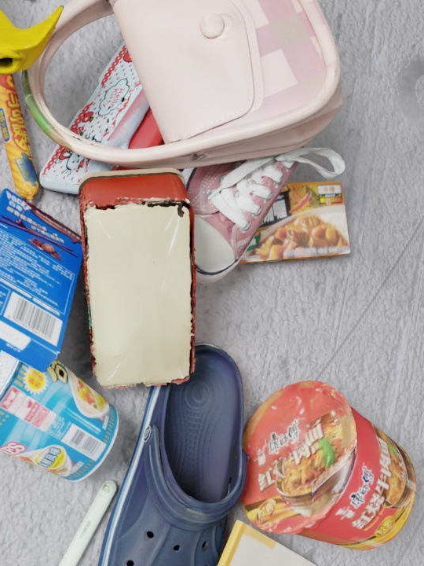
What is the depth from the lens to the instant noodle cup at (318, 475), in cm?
64.9
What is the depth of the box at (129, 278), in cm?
56.6
